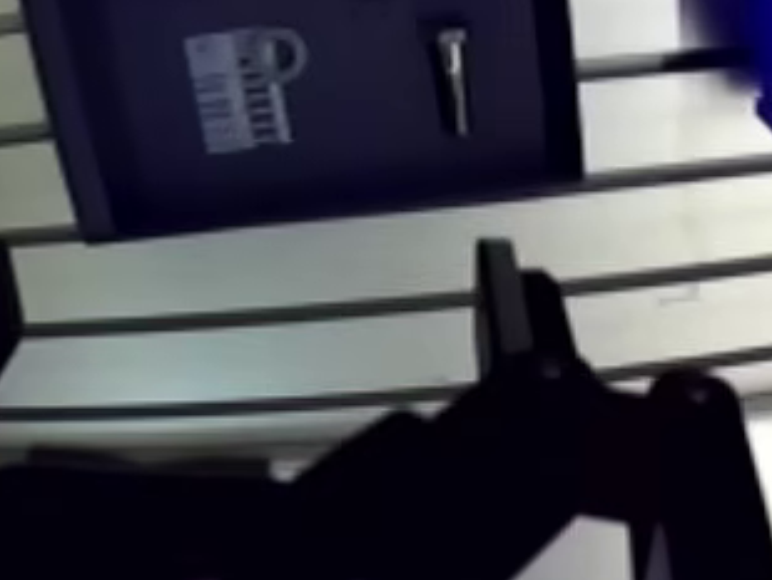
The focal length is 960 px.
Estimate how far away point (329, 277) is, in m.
0.423
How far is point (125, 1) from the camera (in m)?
0.374
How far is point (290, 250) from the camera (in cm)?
41.9
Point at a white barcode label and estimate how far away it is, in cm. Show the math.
Location: (242, 58)
Edge pixels: (241, 30), (260, 145)
Apparent span = √((260 − 241)² + (145 − 30)²) = 117 px
Real span ≈ 4.9 cm
Depth = focal length × real span ÷ apparent span = 960 × 4.9 ÷ 117 = 40.2 cm
